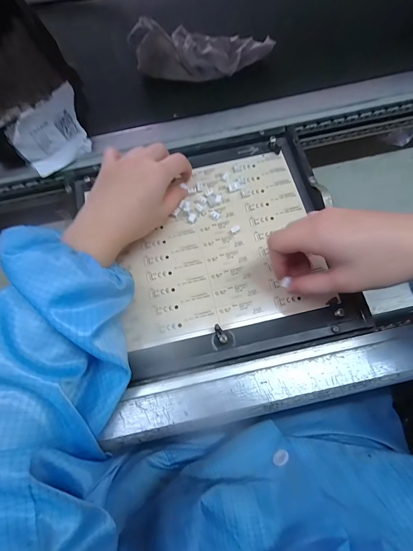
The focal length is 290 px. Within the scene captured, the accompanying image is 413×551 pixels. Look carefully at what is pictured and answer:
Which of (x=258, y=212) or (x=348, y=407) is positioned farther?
(x=348, y=407)

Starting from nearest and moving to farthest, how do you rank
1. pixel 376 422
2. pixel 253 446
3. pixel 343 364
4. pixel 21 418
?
pixel 21 418 < pixel 343 364 < pixel 253 446 < pixel 376 422

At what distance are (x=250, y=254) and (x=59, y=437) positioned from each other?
0.247m

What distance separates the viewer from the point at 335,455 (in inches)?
12.65

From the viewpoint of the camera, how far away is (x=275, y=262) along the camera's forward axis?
27.0cm

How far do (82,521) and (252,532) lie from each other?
15.0cm

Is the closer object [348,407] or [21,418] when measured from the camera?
[21,418]

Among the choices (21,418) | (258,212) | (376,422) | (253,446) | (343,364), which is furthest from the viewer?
(376,422)

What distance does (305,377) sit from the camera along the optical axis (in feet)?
0.896

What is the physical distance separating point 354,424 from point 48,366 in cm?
44.9

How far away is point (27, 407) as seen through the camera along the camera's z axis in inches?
8.48

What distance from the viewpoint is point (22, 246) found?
23.3 cm

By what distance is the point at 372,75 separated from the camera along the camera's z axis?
46.9 centimetres

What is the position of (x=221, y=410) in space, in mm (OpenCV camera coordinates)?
(13, 125, 267)

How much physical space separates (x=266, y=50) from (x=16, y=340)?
0.485 metres

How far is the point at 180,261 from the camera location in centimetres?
33.1

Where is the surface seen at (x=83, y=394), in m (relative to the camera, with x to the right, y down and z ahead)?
(-0.114, 0.111, 0.267)

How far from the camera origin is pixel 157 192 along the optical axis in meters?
0.287

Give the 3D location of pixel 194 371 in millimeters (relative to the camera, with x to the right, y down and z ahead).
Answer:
(-12, 96, 287)

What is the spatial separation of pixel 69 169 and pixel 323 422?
0.519 metres

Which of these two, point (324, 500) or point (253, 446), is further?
point (253, 446)

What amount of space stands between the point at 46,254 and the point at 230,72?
1.157ft

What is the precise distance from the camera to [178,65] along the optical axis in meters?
0.408
